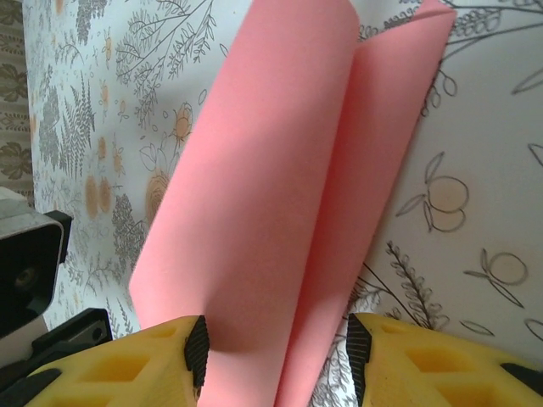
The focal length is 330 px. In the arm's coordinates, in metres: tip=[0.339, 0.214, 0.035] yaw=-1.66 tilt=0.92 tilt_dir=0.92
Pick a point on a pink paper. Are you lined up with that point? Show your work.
Pink paper: pixel (232, 236)
Spot straight below the gripper: (293, 323)
Gap right in the picture ≈ -0.009 m
Gap up in the picture ≈ 0.026 m
Picture right, in the arm's axes = (cos(yaw), sin(yaw)) = (cos(-1.66), sin(-1.66)) = (-0.089, -0.996)
Picture up, in the arm's axes = (-sin(yaw), cos(yaw)) = (0.996, -0.089)
Move = gap right × picture right + gap up × picture up = -0.009 × (-0.089, -0.996) + 0.026 × (0.996, -0.089) = (0.027, 0.007) m
New position = tip + move = (0.339, 0.214) + (0.027, 0.007) = (0.366, 0.221) m
Length of the move = √(0.027² + 0.007²) = 0.028 m
Lined up (within 0.02 m)? 0.028 ≥ 0.02, so no
